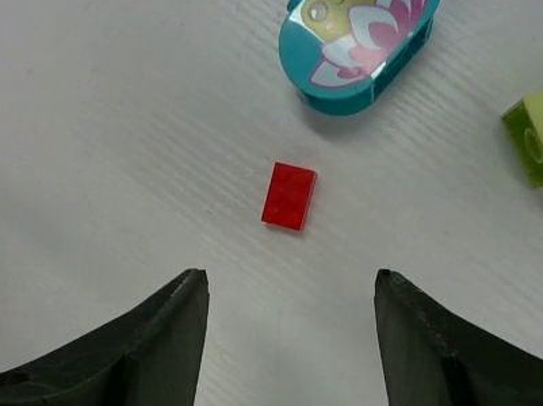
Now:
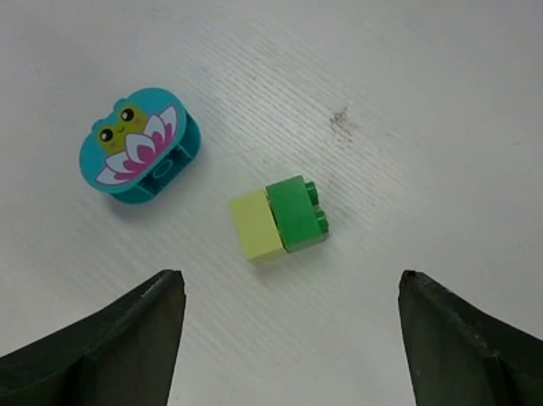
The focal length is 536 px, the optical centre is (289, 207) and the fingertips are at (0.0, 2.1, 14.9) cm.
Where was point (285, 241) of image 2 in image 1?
out of view
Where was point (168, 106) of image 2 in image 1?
out of view
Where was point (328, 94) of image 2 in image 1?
out of view
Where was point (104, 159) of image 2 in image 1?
[320, 47]
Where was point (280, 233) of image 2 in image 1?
out of view
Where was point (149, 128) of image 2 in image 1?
out of view
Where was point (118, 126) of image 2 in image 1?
out of view
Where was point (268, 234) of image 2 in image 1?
out of view
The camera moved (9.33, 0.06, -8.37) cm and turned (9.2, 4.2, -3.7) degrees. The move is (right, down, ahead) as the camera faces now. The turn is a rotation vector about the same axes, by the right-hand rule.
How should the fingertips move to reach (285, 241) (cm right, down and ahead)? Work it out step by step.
In image 1: out of view, so can't triangulate
Depth by eye ≈ 25.7 cm
Right of the camera = (x - centre x) × depth / focal length = (285 - 289) × 25.7 / 536 = -0.2 cm
Down from the camera = (y - centre y) × depth / focal length = (241 - 207) × 25.7 / 536 = 1.6 cm
Offset = (right, down, depth) - fingertips = (-0.2, 1.6, 25.7) - (0.0, 2.1, 14.9) = (-0.2, -0.5, 10.8) cm
Between the fingers? no
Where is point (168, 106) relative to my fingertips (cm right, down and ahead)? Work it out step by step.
In image 1: out of view, so can't triangulate
Depth by eye ≈ 27.4 cm
Right of the camera = (x - centre x) × depth / focal length = (168 - 289) × 27.4 / 536 = -6.2 cm
Down from the camera = (y - centre y) × depth / focal length = (106 - 207) × 27.4 / 536 = -5.2 cm
Offset = (right, down, depth) - fingertips = (-6.2, -5.2, 27.4) - (0.0, 2.1, 14.9) = (-6.2, -7.3, 12.5) cm
Between the fingers? no
